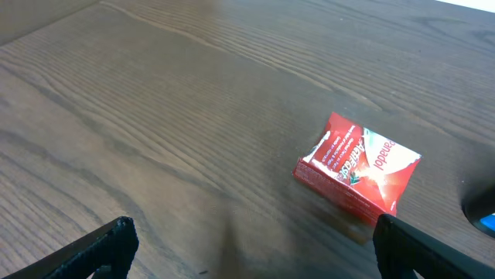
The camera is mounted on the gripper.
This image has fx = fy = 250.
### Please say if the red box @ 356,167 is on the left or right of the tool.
Right.

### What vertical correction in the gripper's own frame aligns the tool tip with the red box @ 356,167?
3.7 centimetres down.

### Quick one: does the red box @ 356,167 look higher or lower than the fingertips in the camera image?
Higher.

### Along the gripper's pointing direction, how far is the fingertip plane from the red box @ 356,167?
10.1 centimetres.

